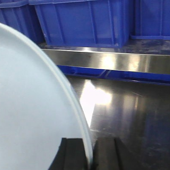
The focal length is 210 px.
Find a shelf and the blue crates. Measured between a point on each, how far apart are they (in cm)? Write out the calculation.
Shelf: pixel (132, 63), depth ~ 63.1 cm
Blue crates: pixel (81, 21), depth ~ 69.9 cm
Gap across the image ~ 21.3 cm
Depth gap = 69.9 - 63.1 = 6.8 cm
Straight-line distance = sqrt(gap across the image**2 + depth gap**2) = sqrt(21.3**2 + 6.8**2) = 22.4 cm
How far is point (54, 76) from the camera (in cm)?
12.5
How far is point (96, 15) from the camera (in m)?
0.667
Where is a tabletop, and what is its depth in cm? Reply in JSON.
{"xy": [157, 128], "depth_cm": 47.9}
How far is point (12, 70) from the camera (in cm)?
15.3
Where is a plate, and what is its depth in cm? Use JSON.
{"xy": [9, 119], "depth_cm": 15.9}
